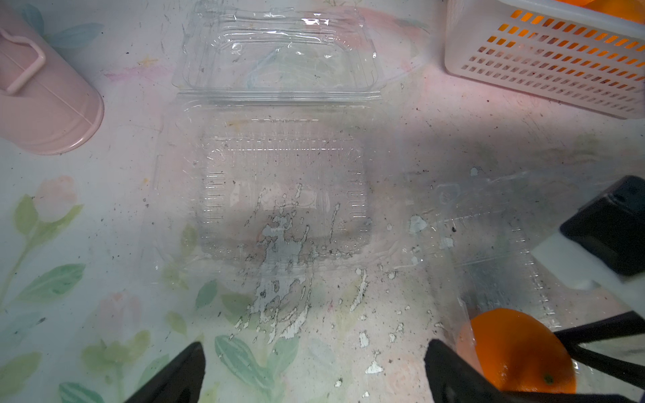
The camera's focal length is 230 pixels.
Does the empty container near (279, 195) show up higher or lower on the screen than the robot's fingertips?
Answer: Higher.
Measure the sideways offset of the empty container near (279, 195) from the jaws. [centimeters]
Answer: Left 3.8cm.
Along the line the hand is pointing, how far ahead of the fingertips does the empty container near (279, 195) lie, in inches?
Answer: 6.4in.
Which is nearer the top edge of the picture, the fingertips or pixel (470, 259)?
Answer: Pixel (470, 259).
